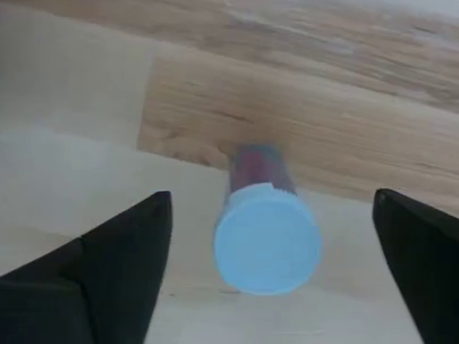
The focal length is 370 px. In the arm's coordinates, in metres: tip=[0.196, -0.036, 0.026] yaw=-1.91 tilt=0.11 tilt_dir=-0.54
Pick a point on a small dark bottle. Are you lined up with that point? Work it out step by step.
Small dark bottle: at (264, 219)
Going straight down, the gripper lands at: (273, 207)
Gap right in the picture ≈ -0.005 m
Gap up in the picture ≈ 0.008 m, ignoring height (the point only appears below the landing spot because of the viewpoint)
Picture right, in the arm's axes = (cos(yaw), sin(yaw)) = (cos(-1.91), sin(-1.91)) = (-0.333, -0.943)
Picture up, in the arm's axes = (-sin(yaw), cos(yaw)) = (0.943, -0.333)
Move = gap right × picture right + gap up × picture up = -0.005 × (-0.333, -0.943) + 0.008 × (0.943, -0.333) = (0.009, 0.002) m
New position = tip + move = (0.196, -0.036) + (0.009, 0.002) = (0.205, -0.034) m
Distance to move = √(0.009² + 0.002²) = 0.009 m
Lined up (within 0.02 m)? 0.009 < 0.02, so yes
